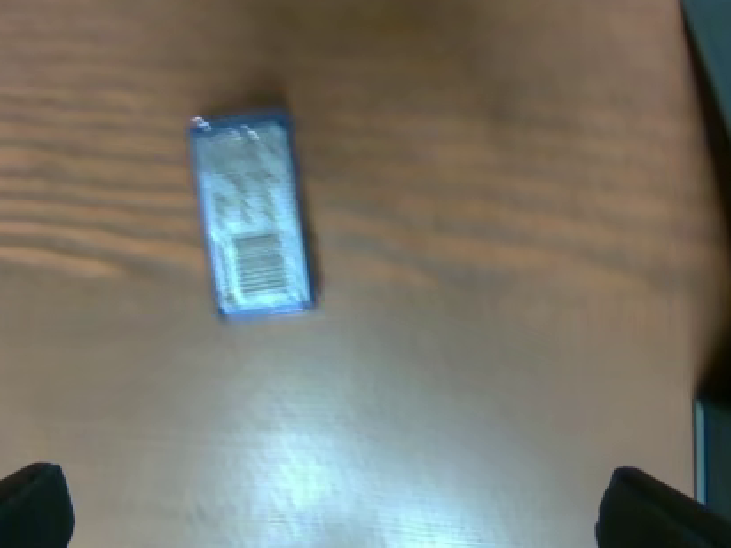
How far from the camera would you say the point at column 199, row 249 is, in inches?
9.6 in
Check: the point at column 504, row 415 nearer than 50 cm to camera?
yes
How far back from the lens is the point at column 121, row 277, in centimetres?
24.5 cm
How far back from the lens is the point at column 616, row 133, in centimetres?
24.6 cm
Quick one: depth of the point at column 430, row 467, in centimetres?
25.2 cm
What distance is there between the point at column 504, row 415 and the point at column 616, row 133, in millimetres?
127 mm
